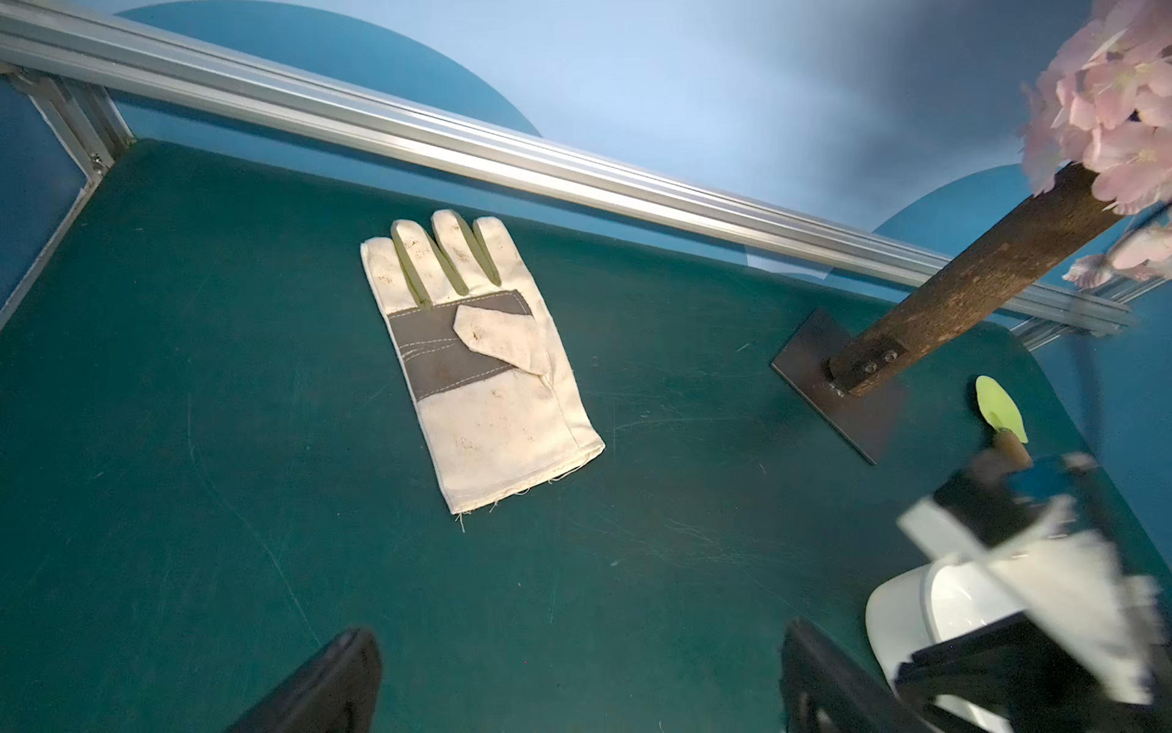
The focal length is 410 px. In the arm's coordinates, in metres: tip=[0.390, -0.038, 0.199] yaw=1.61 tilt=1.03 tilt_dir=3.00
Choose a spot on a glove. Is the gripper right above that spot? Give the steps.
Glove: at (510, 433)
Spot straight below the gripper: (488, 644)
Offset right in the image: about 0.001 m
Offset up in the image: about 0.127 m
Image right, in the arm's axes = (cos(yaw), sin(yaw)) = (cos(1.61), sin(1.61)) = (-0.039, 0.999)
Image up, in the arm's axes = (-sin(yaw), cos(yaw)) = (-0.999, -0.039)
Move = offset right * image right + offset up * image up = 0.001 * (-0.039, 0.999) + 0.127 * (-0.999, -0.039) = (-0.127, -0.004) m
Goal = tip + move = (0.390, -0.038) + (-0.127, -0.004) = (0.263, -0.042) m
Distance to move = sqrt((-0.127)^2 + (-0.004)^2) = 0.127 m
Lined up (within 0.02 m)? 0.127 >= 0.02, so no
